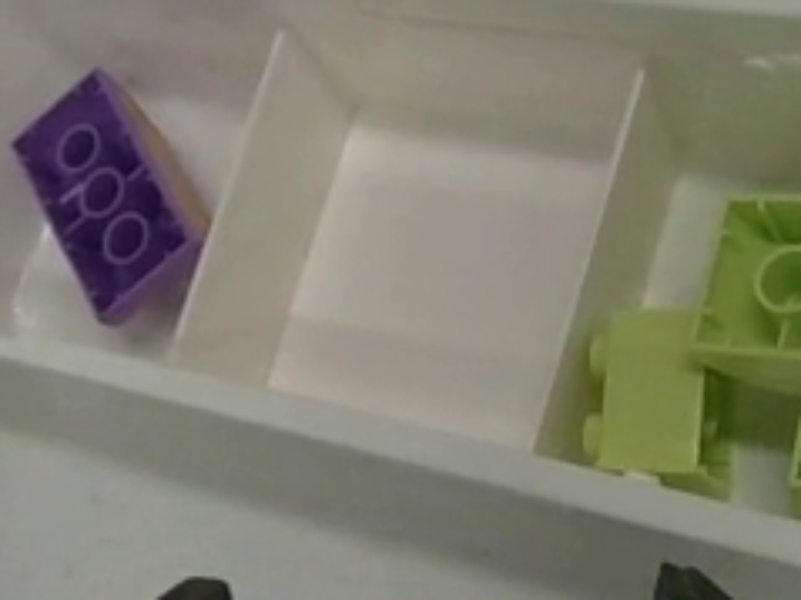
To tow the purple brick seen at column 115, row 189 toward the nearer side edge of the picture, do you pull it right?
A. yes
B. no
B
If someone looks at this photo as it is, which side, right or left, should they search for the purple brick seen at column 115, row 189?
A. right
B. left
B
